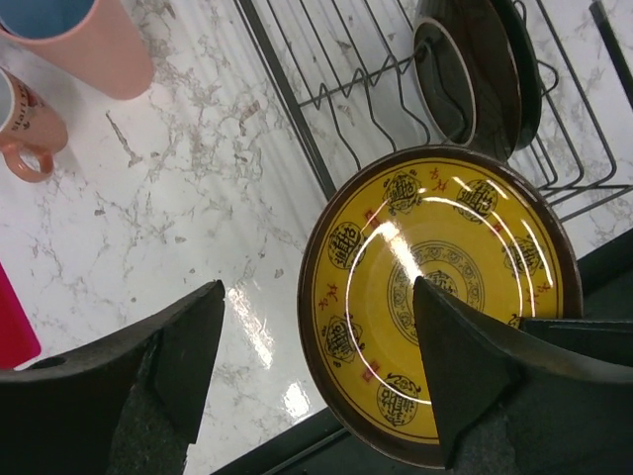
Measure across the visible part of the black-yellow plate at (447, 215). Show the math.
Physical size ≈ 14.4 cm
Opposite edges: (324, 398), (525, 181)
Size in the image = √((525 − 324)² + (398 − 181)²) = 296 px
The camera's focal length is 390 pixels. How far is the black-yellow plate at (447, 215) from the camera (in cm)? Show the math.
Distance = focal length × physical size / size in the image = 390 × 14.4 / 296 = 19.0 cm
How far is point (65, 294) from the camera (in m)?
0.379
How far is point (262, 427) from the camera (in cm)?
38.0
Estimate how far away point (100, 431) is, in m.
0.067
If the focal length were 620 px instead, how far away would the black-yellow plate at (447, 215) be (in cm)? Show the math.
Distance = focal length × physical size / size in the image = 620 × 14.4 / 296 = 30.2 cm
